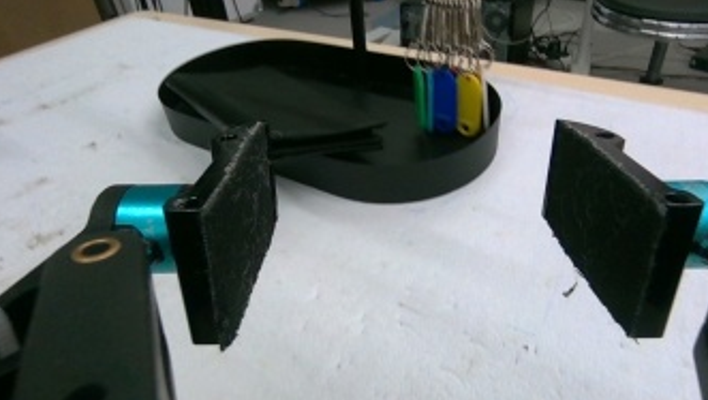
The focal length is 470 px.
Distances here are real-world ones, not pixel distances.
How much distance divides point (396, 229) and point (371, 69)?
192 mm

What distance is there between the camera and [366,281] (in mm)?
246

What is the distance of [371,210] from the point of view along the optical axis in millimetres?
290

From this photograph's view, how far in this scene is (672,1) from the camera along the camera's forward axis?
869mm

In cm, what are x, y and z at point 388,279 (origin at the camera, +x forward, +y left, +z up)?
(24.5, -1.8, -4.1)

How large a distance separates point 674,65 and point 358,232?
200.4 centimetres

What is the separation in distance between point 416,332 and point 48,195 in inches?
11.12

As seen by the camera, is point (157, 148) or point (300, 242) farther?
point (157, 148)

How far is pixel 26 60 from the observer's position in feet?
1.89

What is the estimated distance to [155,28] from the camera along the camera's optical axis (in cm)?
63.1

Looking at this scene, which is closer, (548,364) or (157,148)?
(548,364)

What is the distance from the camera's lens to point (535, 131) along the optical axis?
34.0 cm

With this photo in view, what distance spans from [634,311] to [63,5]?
2115 mm

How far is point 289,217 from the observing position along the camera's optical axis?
0.961 feet

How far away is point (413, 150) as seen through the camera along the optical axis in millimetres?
333

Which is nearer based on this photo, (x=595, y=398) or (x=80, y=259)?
(x=80, y=259)

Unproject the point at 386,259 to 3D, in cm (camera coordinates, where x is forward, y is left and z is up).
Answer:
(25.6, -1.8, -3.3)

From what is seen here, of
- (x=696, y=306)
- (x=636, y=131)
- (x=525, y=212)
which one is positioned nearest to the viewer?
(x=696, y=306)

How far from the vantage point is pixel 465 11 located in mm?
299

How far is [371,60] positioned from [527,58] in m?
1.67

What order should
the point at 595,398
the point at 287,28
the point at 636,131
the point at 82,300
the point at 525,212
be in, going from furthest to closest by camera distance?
the point at 287,28 > the point at 636,131 > the point at 525,212 > the point at 595,398 > the point at 82,300

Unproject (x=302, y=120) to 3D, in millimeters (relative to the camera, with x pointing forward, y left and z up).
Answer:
(327, 36, 56)

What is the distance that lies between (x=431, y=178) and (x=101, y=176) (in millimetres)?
245
